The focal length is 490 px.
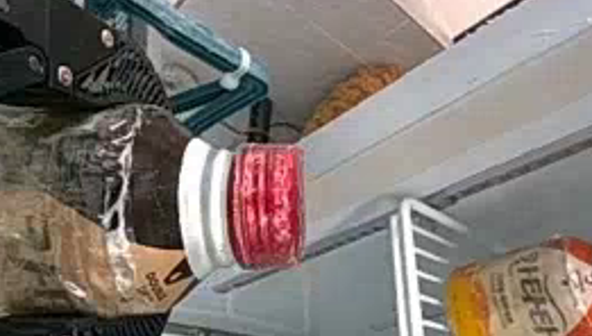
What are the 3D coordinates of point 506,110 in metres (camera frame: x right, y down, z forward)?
(0.122, -0.033, 0.279)

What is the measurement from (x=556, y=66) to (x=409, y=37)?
3.260ft

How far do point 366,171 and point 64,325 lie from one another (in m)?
0.235

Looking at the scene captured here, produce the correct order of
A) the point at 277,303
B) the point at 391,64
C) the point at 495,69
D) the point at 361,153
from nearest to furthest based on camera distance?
the point at 495,69, the point at 361,153, the point at 277,303, the point at 391,64

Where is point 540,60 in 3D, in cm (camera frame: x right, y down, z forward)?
(12.4, -5.5, 24.6)

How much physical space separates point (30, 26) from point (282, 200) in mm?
77

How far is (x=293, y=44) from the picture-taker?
1219 millimetres

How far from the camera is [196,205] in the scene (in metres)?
0.145

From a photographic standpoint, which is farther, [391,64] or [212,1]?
[391,64]

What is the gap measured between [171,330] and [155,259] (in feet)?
1.938

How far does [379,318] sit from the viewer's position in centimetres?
67.5

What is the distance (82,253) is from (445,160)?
24.5cm

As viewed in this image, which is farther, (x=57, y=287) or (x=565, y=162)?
(x=565, y=162)

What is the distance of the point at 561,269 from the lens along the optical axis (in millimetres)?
273

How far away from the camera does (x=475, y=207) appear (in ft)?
1.234

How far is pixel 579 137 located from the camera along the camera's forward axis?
298 millimetres

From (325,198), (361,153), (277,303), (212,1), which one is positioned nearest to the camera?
(361,153)

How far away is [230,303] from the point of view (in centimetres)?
61.2

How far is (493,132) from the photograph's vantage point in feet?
0.974

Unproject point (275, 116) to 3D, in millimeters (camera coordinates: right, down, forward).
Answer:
(-56, -145, 1443)

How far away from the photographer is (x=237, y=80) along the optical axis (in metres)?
0.246

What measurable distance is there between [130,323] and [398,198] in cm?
25.4
